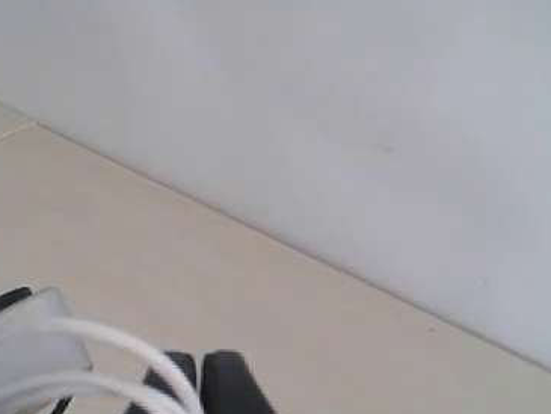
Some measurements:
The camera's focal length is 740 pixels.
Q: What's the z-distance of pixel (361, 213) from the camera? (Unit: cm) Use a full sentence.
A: Pixel (361, 213) has a depth from the camera of 56.2 centimetres.
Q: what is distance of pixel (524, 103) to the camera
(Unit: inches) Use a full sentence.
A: Measured from the camera, pixel (524, 103) is 16.6 inches away.
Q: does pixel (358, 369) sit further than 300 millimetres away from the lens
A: Yep.
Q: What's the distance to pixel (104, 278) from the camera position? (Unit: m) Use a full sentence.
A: Relative to the camera, pixel (104, 278) sits at a depth of 0.628 metres.
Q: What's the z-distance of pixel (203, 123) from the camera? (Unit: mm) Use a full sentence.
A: The camera is separated from pixel (203, 123) by 642 millimetres.
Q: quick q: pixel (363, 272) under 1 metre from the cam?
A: Yep.
